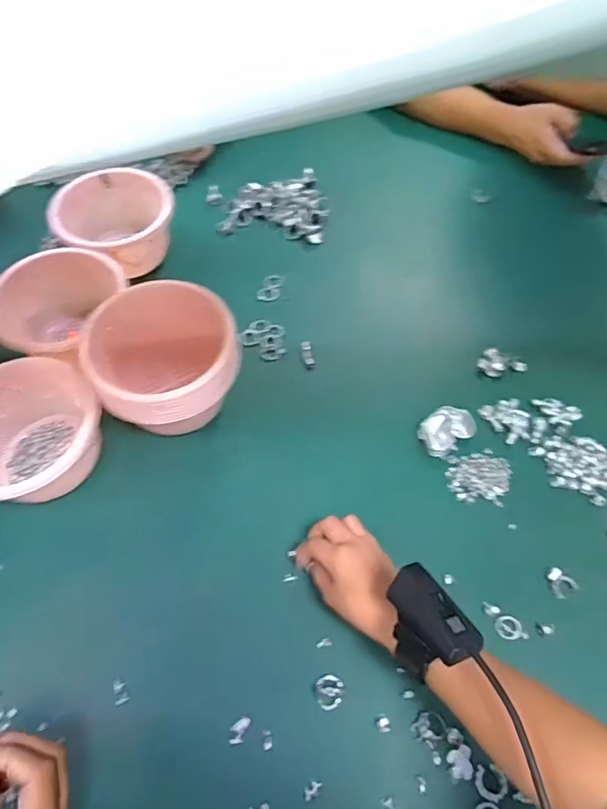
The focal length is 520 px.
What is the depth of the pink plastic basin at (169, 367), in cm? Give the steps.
Edge pixels: (78, 357), (241, 357)
Physical size: about 17.4 cm
Size in pixels = 241 - 78 = 163 px
Depth = focal length * physical size / size in pixels = 520 * 17.4 / 163 = 55.5 cm
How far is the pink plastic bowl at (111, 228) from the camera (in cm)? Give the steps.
Edge pixels: (46, 218), (172, 218)
Physical size: about 17.2 cm
Size in pixels = 172 - 46 = 126 px
Depth = focal length * physical size / size in pixels = 520 * 17.2 / 126 = 71.0 cm
